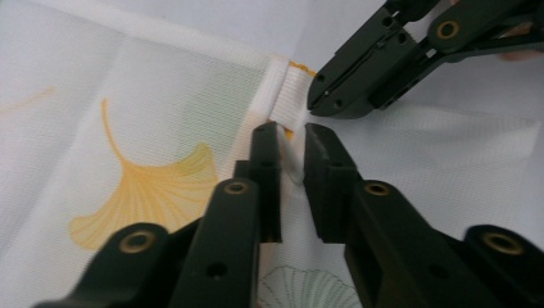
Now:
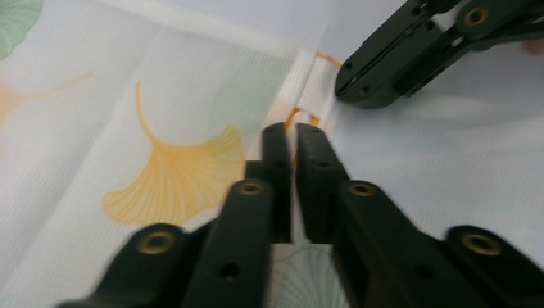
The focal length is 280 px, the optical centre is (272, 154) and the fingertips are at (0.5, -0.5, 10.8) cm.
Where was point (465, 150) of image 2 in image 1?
[442, 163]
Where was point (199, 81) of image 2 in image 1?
[168, 95]
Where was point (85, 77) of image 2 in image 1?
[46, 93]
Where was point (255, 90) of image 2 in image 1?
[226, 103]
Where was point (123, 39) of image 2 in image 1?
[86, 50]
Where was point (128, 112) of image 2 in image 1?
[95, 131]
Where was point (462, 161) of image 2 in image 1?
[438, 176]
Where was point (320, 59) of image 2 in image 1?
[293, 68]
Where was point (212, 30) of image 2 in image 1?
[180, 39]
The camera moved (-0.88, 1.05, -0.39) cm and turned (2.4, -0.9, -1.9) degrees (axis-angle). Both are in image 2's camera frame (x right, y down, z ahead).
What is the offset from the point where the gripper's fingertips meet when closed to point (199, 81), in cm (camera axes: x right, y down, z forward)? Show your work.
Same point in image 1: (168, 95)
Lens distortion: small
Corrected for the turn = (168, 95) rotated by (-2.4, 0.9, 1.9) degrees = (176, 104)
Shift in x = 176 - 199 = -23 px
Pixels from centre = 176 - 272 = -96 px
Depth = (focal length × move right - pixels from centre × move ahead) / shift = (280 × (-0.88) - (-96) × (-0.39)) / (-23) = (-246.4 - 37.44) / (-23) = -283.84 / (-23) = 12.3 cm
Right of the camera = (x - centre x) × depth / focal length = (199 - 272) × 12.3 / 280 = -3.2 cm
Down from the camera = (y - centre y) × depth / focal length = (81 - 154) × 12.3 / 280 = -3.2 cm
From the fingertips = (right, down, depth) - fingertips = (-3.2, -3.2, 12.3) - (0.5, -0.5, 10.8) = (-3.7, -2.7, 1.5) cm
Between the fingers? no
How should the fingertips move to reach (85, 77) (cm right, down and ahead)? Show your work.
Same point in image 1: (46, 93)
Lens distortion: small
Corrected for the turn = (46, 93) rotated by (-2.4, 0.9, 1.9) degrees = (57, 99)
Shift in x = 57 - 85 = -28 px
Pixels from centre = 57 - 272 = -215 px
Depth = (focal length × move right - pixels from centre × move ahead) / shift = (280 × (-0.88) - (-215) × (-0.39)) / (-28) = (-246.4 - 83.85) / (-28) = -330.25 / (-28) = 11.8 cm
Right of the camera = (x - centre x) × depth / focal length = (85 - 272) × 11.8 / 280 = -7.9 cm
Down from the camera = (y - centre y) × depth / focal length = (77 - 154) × 11.8 / 280 = -3.2 cm
From the fingertips = (right, down, depth) - fingertips = (-7.9, -3.2, 11.8) - (0.5, -0.5, 10.8) = (-8.4, -2.7, 1.0) cm
Between the fingers? no
